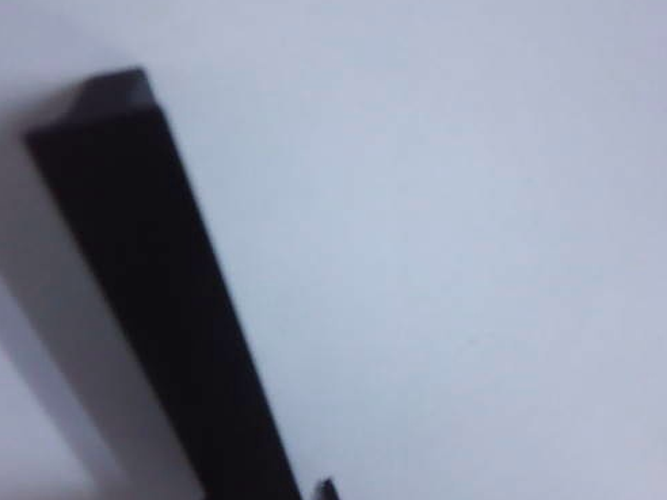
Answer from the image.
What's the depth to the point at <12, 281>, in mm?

89 mm

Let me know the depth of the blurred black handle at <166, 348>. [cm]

8.3 cm

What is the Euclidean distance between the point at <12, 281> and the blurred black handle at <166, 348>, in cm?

2.6 cm

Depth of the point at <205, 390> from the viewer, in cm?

8.6 cm

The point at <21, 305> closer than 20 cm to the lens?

yes

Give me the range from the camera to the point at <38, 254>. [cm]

8.8 cm

